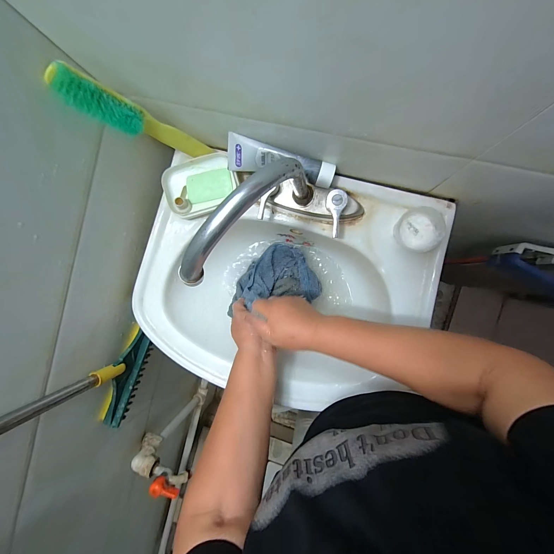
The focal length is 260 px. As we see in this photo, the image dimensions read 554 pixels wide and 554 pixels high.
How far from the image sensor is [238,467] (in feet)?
0.96

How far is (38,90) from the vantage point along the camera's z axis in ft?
0.85

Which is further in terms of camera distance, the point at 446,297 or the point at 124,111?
the point at 446,297

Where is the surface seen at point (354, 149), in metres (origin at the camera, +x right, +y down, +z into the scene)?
(0.121, -0.199, 0.410)

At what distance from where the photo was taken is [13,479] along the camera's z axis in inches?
13.92

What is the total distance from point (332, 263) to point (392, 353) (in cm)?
23.0

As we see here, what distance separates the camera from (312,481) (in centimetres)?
22.8

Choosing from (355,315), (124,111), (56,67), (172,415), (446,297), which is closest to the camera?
(56,67)

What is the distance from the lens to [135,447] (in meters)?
0.62

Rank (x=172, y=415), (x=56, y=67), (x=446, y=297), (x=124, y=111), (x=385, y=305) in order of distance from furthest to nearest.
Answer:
(x=446, y=297) > (x=172, y=415) > (x=385, y=305) > (x=124, y=111) > (x=56, y=67)

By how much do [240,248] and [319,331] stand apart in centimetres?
25.1

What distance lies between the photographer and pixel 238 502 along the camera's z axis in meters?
0.28

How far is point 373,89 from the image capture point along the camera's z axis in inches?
14.49

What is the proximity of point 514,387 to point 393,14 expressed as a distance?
419 mm

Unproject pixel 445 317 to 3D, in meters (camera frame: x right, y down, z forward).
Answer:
(0.689, 0.165, 1.070)

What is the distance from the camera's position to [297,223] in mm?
429

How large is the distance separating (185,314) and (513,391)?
1.481ft

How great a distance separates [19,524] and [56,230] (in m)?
0.42

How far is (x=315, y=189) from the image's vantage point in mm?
391

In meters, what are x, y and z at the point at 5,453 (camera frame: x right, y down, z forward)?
(-0.359, 0.233, 0.345)

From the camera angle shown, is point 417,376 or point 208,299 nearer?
point 417,376

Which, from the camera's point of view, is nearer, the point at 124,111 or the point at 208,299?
the point at 124,111

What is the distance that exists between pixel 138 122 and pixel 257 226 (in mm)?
248
